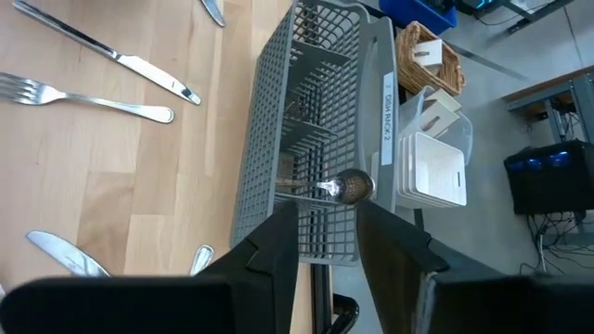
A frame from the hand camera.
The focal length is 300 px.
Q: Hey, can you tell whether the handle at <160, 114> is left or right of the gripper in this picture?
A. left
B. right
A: A
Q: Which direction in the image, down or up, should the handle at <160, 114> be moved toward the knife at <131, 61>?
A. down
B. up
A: B
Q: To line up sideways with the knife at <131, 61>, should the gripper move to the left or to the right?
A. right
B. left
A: B
